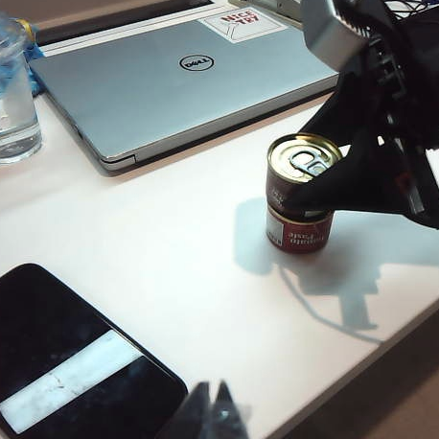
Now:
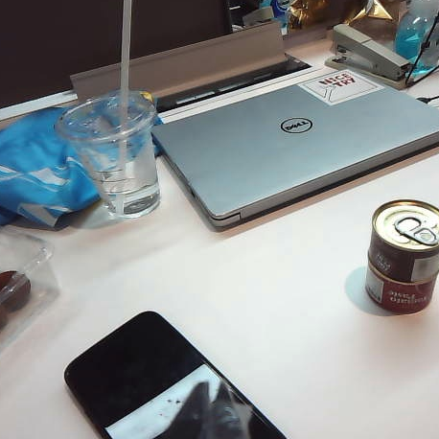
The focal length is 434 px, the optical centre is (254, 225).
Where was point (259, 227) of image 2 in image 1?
[156, 171]
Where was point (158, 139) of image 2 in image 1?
[39, 75]
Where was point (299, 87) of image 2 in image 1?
[200, 23]
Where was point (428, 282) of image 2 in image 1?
[325, 221]
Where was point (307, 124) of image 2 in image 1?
[208, 61]
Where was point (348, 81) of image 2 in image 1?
[251, 19]
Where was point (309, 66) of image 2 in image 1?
[211, 2]
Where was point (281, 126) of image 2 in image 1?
[180, 62]
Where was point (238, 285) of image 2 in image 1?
[133, 231]
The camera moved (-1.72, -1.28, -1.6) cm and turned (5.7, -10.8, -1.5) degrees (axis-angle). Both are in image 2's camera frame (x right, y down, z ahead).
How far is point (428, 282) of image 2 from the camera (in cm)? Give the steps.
Match in image 1: (325, 221)
Lens distortion: small
Without the rotation = (325, 221) rotated by (-5.7, 10.8, 1.5) degrees = (413, 268)
Shift in x = 413 − 428 = -15 px
Pixels from centre = 413 − 254 = 159 px
Depth = (focal length × move right − pixels from centre × move ahead) ÷ shift = (434 × (-1.72) − 159 × (-1.6)) ÷ (-15) = (-746.48 − (-254.4)) ÷ (-15) = -492.08 ÷ (-15) = 32.8 cm
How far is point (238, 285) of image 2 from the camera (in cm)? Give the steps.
Match in image 1: (133, 231)
Lens distortion: small
Without the rotation = (133, 231) rotated by (-5.7, 10.8, 1.5) degrees = (217, 272)
Shift in x = 217 − 238 = -21 px
Pixels from centre = 217 − 254 = -37 px
Depth = (focal length × move right − pixels from centre × move ahead) ÷ shift = (434 × (-1.72) − (-37) × (-1.6)) ÷ (-21) = (-746.48 − 59.2) ÷ (-21) = -805.68 ÷ (-21) = 38.4 cm
